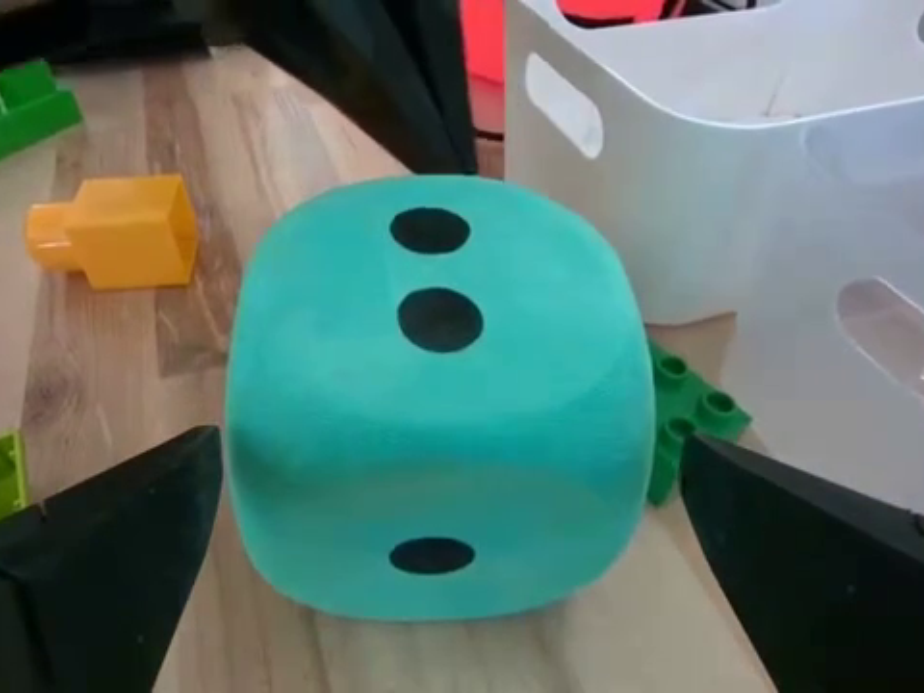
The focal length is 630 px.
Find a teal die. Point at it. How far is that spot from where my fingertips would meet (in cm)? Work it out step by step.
Where the fingertips would meet: pixel (456, 455), depth ~ 10.9 cm
Teal die: pixel (434, 393), depth ~ 10.5 cm
Ahead = object depth - fingertip depth = 10.5 - 10.9 = -0.4 cm
Right of the fingertips ~ -0.4 cm
Down from the fingertips ~ -1.1 cm
Straight-line distance = sqrt(ahead**2 + right**2 + down**2) = sqrt((-0.4)**2 + (-0.4)**2 + (-1.1)**2) = 1.2 cm
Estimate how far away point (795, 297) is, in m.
0.165
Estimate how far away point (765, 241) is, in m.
0.182
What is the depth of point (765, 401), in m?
0.188
